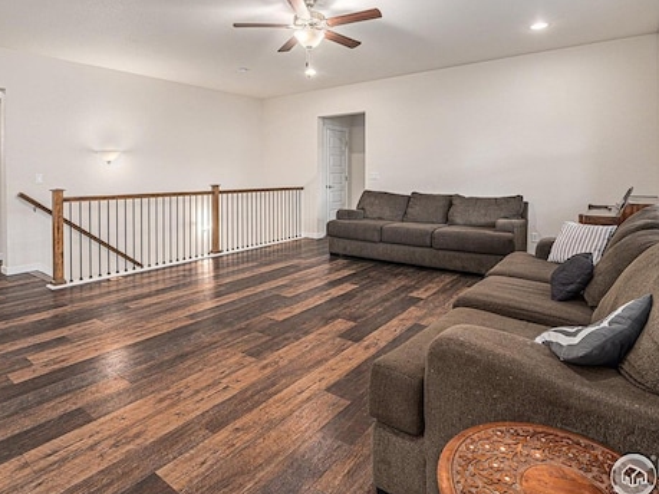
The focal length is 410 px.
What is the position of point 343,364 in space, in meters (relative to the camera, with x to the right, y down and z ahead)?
(0.09, 0.72, 2.66)

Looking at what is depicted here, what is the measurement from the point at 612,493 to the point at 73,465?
188 cm

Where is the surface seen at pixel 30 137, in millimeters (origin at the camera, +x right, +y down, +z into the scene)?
(-3730, -1383, 5077)

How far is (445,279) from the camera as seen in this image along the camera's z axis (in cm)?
482

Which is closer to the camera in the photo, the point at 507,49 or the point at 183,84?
the point at 507,49

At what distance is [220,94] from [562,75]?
17.7 ft

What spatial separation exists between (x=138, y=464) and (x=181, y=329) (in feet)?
5.00

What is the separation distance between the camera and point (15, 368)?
2.59 m

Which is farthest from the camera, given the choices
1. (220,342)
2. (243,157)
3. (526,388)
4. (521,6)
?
(243,157)

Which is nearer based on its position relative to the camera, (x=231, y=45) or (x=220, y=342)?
(x=220, y=342)

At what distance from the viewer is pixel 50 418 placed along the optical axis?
2088 millimetres

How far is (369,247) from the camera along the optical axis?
18.8ft

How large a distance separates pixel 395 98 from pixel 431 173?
4.40 ft

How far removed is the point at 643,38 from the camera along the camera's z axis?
4.51 meters

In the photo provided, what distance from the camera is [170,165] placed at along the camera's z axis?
6.69 meters

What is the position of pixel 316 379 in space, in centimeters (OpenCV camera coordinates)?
(-8, 76, 246)

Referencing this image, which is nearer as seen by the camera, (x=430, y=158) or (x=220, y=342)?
(x=220, y=342)

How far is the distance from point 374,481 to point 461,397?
1.85 feet

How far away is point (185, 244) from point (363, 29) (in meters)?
4.73

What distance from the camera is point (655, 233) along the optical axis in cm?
226

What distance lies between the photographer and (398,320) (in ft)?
11.3

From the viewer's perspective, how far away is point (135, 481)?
1662mm

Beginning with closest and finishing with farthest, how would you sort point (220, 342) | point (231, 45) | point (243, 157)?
point (220, 342)
point (231, 45)
point (243, 157)
